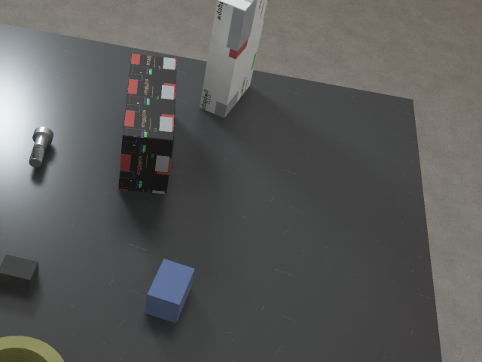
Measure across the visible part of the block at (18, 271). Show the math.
Physical span: about 3.1 cm
Opposite edges: (15, 286), (22, 258)
Span in the image = sqrt((22 - 15)^2 + (286 - 258)^2) = 29 px
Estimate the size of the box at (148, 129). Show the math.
Physical span: about 18.1 cm
Opposite edges: (142, 192), (156, 57)
Span in the image = sqrt((156 - 142)^2 + (192 - 57)^2) = 136 px
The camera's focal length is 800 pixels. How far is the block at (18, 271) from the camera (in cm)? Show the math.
Distance from the camera = focal length * physical span / span in the image = 800 * 3.1 / 29 = 85.5 cm
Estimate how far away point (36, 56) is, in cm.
114.6
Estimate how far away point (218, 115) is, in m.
1.118
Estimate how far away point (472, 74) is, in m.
2.805
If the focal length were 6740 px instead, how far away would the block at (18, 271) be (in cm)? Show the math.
Distance from the camera = focal length * physical span / span in the image = 6740 * 3.1 / 29 = 720.5 cm
